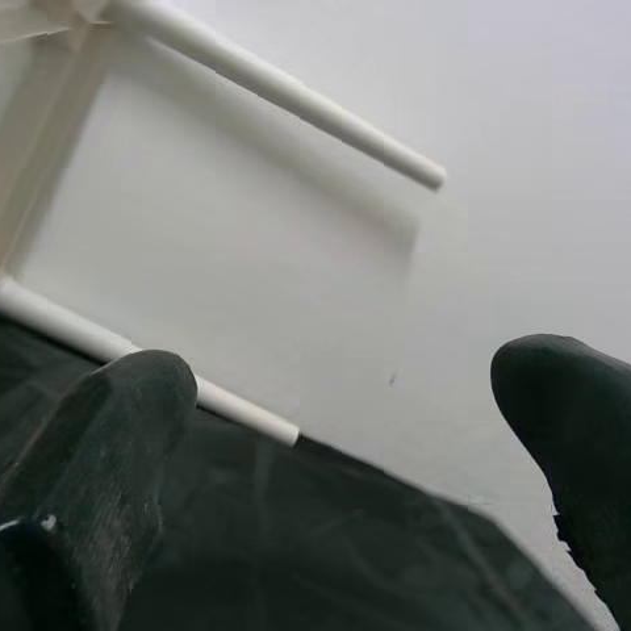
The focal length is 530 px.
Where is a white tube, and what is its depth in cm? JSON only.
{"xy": [158, 20], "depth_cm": 51.4}
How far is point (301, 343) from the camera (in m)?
0.661
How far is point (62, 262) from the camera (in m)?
0.613
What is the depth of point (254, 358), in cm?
65.3
